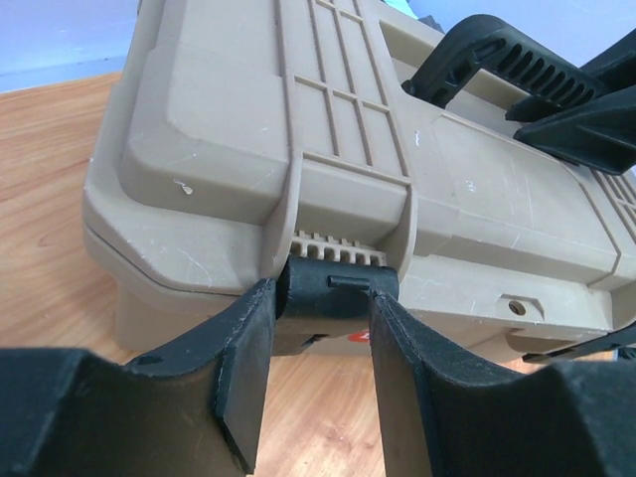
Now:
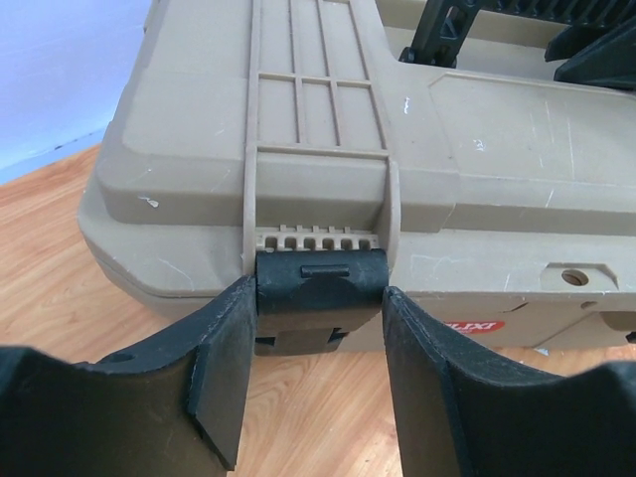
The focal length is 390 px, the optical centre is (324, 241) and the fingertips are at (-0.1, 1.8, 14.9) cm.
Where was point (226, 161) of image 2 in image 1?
[272, 161]
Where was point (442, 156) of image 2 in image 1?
[447, 191]
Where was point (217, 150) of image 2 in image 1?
[263, 148]
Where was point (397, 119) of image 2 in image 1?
[412, 150]
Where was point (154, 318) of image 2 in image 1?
[84, 308]
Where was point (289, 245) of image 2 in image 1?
[309, 252]
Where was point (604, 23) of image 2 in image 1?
[561, 104]
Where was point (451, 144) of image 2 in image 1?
[452, 181]
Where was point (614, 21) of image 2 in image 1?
[568, 104]
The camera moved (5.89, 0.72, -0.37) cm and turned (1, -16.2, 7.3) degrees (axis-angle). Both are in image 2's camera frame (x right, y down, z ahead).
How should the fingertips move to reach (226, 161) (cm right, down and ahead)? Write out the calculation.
In image 1: (272, 161)
Lens distortion: small
Without the rotation = (272, 161) rotated by (-1, 16.2, -7.3) degrees = (373, 168)
Disparity in x = 373 - 226 = 147 px
Pixels from centre = 373 - 324 = 49 px
Depth = (focal length * move right - pixels from centre * move ahead) / disparity = (390 * 5.89 - 49 * (-0.37)) / 147 = (2297.1 - (-18.13)) / 147 = 2315.23 / 147 = 15.7 cm
Right of the camera = (x - centre x) * depth / focal length = (226 - 324) * 15.7 / 390 = -3.9 cm
Down from the camera = (y - centre y) * depth / focal length = (161 - 241) * 15.7 / 390 = -3.2 cm
Offset = (right, down, depth) - fingertips = (-3.9, -3.2, 15.7) - (-0.1, 1.8, 14.9) = (-3.8, -5.0, 0.8) cm
Would closing now pinch that exact spot? no
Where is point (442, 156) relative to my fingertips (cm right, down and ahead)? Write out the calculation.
In image 1: (447, 191)
Lens distortion: small
Without the rotation = (447, 191) rotated by (-1, 16.2, -7.3) degrees = (575, 166)
Disparity in x = 575 - 442 = 133 px
Pixels from centre = 575 - 324 = 251 px
Depth = (focal length * move right - pixels from centre * move ahead) / disparity = (390 * 5.89 - 251 * (-0.37)) / 133 = (2297.1 - (-92.87)) / 133 = 2389.97 / 133 = 18.0 cm
Right of the camera = (x - centre x) * depth / focal length = (442 - 324) * 18.0 / 390 = 5.4 cm
Down from the camera = (y - centre y) * depth / focal length = (156 - 241) * 18.0 / 390 = -3.9 cm
Offset = (right, down, depth) - fingertips = (5.4, -3.9, 18.0) - (-0.1, 1.8, 14.9) = (5.5, -5.7, 3.1) cm
Would closing now pinch that exact spot? no
